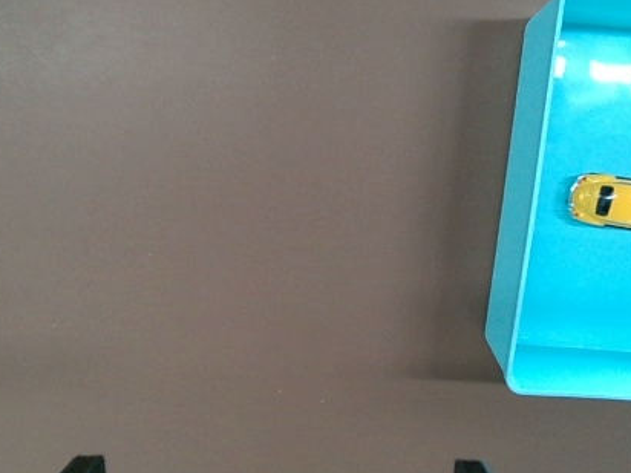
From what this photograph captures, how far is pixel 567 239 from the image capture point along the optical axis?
553mm

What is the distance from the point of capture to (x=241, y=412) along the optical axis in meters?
0.581

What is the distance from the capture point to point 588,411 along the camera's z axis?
0.580 metres

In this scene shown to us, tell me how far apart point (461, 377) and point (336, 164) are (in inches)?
9.48

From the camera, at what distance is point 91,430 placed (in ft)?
1.917

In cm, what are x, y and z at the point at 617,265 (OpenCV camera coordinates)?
(28.7, 2.8, 55.6)

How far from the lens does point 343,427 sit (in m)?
0.583

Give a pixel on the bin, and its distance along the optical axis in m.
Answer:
[523, 195], 0.471 m

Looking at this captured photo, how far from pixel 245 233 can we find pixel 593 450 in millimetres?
412

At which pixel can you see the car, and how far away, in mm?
(627, 202), 514 mm

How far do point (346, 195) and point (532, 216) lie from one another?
171 millimetres

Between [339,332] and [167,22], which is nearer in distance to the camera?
[167,22]

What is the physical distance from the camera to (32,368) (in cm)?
57.5

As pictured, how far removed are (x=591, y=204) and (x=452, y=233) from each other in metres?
0.124

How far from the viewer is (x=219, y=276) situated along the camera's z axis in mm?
561

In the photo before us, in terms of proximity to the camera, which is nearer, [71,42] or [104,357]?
[71,42]

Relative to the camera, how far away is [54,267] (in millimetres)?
560

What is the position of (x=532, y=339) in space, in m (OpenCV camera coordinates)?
(0.210, 0.100, 0.567)
